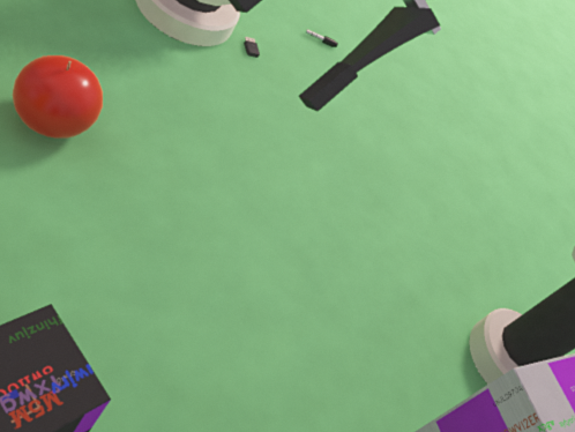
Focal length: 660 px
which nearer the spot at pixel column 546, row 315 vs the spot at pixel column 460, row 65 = The spot at pixel column 546, row 315.
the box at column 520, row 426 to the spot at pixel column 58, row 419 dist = 0.317 meters.
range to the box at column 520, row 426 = 0.474 meters.
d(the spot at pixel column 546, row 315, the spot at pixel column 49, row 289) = 0.487 meters.
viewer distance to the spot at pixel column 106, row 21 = 0.803 meters.
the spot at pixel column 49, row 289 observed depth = 0.573 meters.
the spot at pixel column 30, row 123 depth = 0.630 meters.
